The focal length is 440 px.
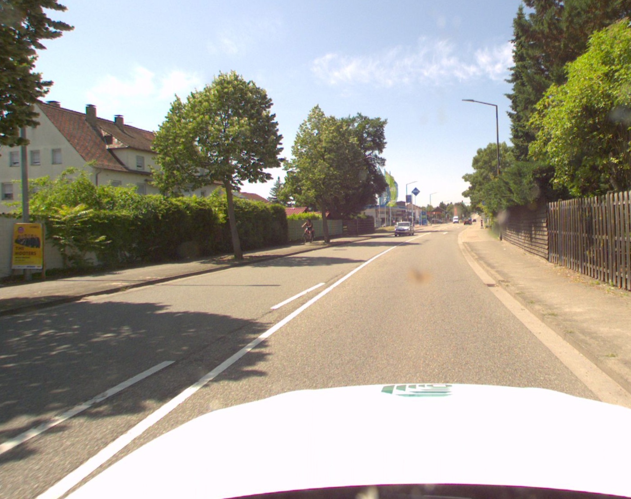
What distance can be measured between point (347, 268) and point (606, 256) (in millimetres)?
7730

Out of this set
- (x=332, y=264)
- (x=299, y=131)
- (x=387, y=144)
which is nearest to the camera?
(x=332, y=264)

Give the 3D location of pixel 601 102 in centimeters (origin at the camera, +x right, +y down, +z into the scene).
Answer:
(568, -289, 754)

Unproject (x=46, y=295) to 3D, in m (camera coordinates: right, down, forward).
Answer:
(-5.08, 0.83, 10.04)

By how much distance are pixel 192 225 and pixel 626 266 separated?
58.1 feet

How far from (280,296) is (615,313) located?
5952 millimetres

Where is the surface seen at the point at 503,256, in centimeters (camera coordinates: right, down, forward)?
(710, 28, 1542)

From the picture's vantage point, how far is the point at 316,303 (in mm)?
8212

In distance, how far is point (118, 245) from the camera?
57.9 ft

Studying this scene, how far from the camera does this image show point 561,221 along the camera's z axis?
11.1m

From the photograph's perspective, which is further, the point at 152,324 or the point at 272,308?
the point at 272,308

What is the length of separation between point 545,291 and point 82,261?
1380 cm

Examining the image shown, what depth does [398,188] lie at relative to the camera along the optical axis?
7480 centimetres

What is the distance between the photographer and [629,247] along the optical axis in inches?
271

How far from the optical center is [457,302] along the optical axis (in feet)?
24.9

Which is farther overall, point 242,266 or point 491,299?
point 242,266

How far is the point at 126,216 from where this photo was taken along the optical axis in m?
17.8

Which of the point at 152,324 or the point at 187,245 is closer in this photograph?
the point at 152,324

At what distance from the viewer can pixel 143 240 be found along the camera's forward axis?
1855 centimetres

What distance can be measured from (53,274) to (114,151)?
33.7 m

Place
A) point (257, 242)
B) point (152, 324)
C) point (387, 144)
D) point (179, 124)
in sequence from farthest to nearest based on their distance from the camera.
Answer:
1. point (387, 144)
2. point (257, 242)
3. point (179, 124)
4. point (152, 324)

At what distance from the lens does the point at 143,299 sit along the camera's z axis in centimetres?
961

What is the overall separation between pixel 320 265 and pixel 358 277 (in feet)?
12.2
